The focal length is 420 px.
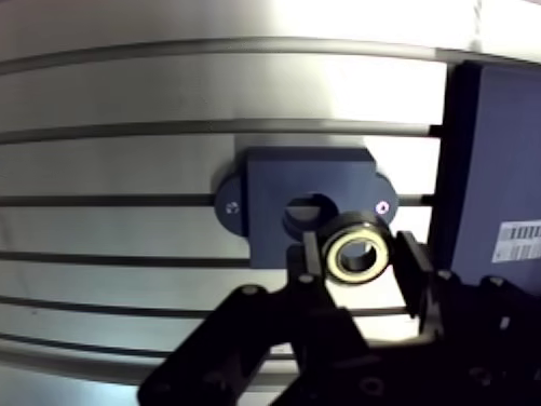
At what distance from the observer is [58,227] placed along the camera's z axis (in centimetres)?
28.1

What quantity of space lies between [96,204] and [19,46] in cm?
12.4

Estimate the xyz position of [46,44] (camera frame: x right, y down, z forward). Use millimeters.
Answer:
(-143, -101, 222)

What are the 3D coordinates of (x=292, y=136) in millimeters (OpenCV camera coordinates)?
(13, -41, 253)

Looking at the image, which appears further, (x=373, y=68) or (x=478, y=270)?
(x=478, y=270)

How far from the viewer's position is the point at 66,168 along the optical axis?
0.855 ft

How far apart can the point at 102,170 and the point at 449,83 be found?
0.233 meters

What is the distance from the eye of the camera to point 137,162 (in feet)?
0.852

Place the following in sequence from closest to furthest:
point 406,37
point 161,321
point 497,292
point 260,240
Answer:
point 497,292
point 406,37
point 260,240
point 161,321

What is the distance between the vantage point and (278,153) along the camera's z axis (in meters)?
0.243

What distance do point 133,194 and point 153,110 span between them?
0.065 m

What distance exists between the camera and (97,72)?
0.233 metres

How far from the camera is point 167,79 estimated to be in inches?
9.29

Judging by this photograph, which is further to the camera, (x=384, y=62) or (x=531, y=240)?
(x=531, y=240)

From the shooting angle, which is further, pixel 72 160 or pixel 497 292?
pixel 72 160

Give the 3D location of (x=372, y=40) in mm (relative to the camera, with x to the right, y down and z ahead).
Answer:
(59, -96, 226)

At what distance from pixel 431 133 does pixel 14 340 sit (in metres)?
0.415

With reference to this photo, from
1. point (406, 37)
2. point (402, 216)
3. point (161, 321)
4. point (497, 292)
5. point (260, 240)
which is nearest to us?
point (497, 292)

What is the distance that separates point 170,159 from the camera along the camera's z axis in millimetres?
259

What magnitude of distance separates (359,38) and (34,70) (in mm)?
207

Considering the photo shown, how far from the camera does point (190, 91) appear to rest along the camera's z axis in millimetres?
240

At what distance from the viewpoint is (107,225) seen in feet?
0.919

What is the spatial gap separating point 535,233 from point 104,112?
0.326 meters
